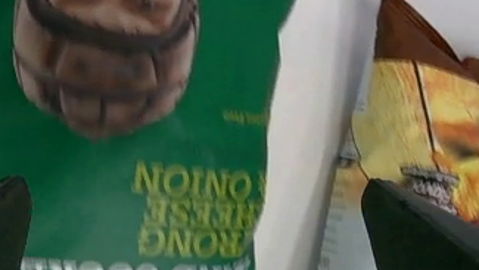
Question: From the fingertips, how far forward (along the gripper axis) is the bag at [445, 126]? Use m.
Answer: Around 0.129 meters

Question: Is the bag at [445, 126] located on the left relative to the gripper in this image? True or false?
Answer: False

